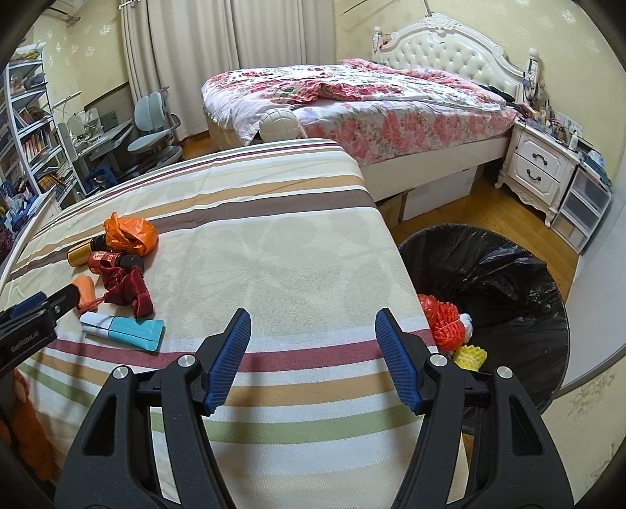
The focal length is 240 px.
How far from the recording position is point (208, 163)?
316 millimetres

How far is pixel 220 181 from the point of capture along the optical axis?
0.883 feet

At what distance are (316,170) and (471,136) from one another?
1099 mm

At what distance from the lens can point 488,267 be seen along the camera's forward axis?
27.2 cm

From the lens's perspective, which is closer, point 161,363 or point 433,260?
point 161,363

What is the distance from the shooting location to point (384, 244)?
7.22 inches

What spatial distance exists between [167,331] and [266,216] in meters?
0.127

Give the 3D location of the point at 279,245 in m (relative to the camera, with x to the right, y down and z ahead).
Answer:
(-0.026, -0.006, 0.186)

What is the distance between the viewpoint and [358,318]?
0.462ft

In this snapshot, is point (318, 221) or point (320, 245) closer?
point (320, 245)

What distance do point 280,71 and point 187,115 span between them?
49.65 inches

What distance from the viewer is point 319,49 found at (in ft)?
7.353

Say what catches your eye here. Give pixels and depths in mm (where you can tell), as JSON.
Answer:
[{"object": "orange net", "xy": [442, 317]}, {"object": "black-lined trash bin", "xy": [509, 274], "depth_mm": 252}]

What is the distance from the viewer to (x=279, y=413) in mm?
103

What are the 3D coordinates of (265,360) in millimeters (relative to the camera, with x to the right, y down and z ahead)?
(-27, 60, 124)

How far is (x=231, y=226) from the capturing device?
0.205 metres

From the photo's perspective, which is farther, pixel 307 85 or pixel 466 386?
pixel 307 85

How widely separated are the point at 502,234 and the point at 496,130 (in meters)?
0.611
